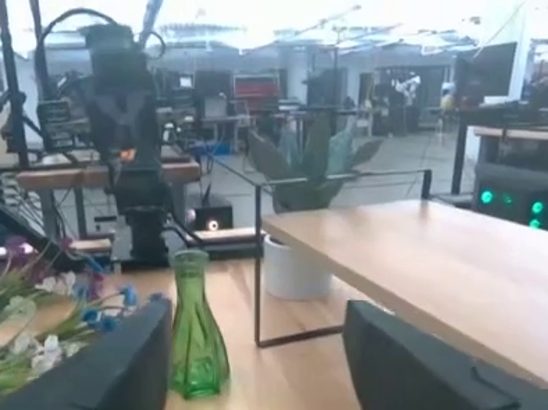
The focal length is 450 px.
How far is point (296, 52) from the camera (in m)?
3.82
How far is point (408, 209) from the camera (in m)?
0.46
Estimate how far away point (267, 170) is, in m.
0.57
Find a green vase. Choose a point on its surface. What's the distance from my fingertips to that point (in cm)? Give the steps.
Where the fingertips would meet: at (260, 325), depth ≈ 10.9 cm
Green vase: at (199, 362), depth ≈ 41.5 cm
Forward = object depth - fingertip depth = 41.5 - 10.9 = 30.6 cm
Right of the fingertips ≈ -2.6 cm
Down from the fingertips ≈ 8.6 cm
Total distance = √(forward² + right² + down²) = √(30.6² + (-2.6)² + 8.6²) = 31.9 cm
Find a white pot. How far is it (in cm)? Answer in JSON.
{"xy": [295, 278], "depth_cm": 59.6}
